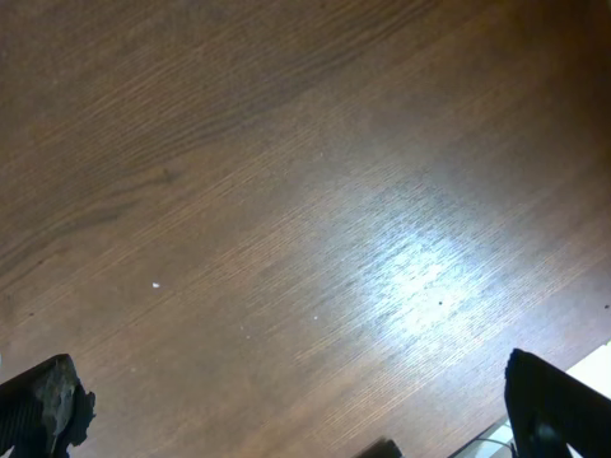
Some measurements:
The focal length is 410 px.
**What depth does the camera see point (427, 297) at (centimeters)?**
37.6 cm.

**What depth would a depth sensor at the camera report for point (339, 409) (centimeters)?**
37.7 cm.

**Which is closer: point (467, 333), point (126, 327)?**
Point (126, 327).

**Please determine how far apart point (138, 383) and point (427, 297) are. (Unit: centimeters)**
25.6 cm.

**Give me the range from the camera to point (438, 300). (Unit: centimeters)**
38.0 cm.

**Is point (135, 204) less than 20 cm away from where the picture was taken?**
No.

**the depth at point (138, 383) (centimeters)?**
32.3 cm.

